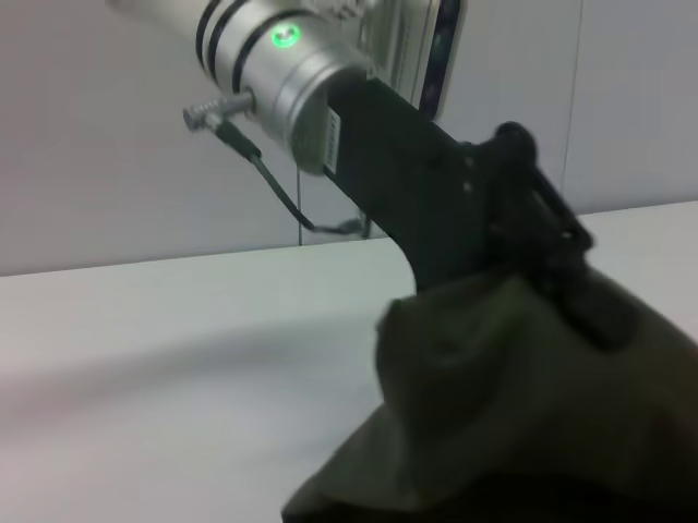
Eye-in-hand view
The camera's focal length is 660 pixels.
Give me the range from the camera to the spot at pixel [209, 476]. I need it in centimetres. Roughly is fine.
approx. 37 centimetres

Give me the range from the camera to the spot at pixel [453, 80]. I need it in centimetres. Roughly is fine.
approx. 83 centimetres

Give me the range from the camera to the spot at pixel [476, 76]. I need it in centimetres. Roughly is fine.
approx. 84 centimetres

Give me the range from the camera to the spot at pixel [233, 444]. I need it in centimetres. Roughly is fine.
approx. 40 centimetres

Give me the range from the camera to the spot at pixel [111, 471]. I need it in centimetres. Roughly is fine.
approx. 38 centimetres

